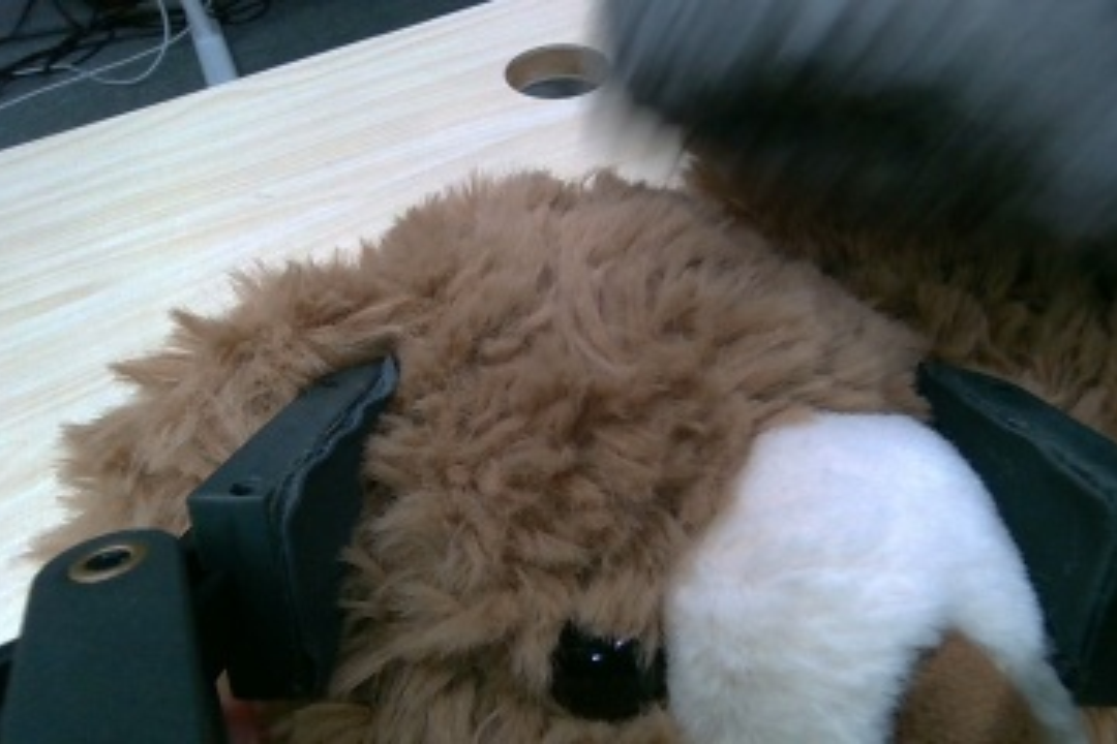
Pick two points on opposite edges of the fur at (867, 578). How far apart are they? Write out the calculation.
True size ≈ 3.7 cm
Endpoints: (677, 578), (1025, 578)
Size in pixels = 1025 − 677 = 348 px
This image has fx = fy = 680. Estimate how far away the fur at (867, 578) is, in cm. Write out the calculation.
Distance from the camera = focal length × true size ÷ size in pixels = 680 × 3.7 ÷ 348 = 7.2 cm
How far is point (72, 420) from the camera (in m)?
0.199
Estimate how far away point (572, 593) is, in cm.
7.5
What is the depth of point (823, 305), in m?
0.095
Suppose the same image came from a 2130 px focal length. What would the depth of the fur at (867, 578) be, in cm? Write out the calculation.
Distance from the camera = focal length × true size ÷ size in pixels = 2130 × 3.7 ÷ 348 = 22.6 cm
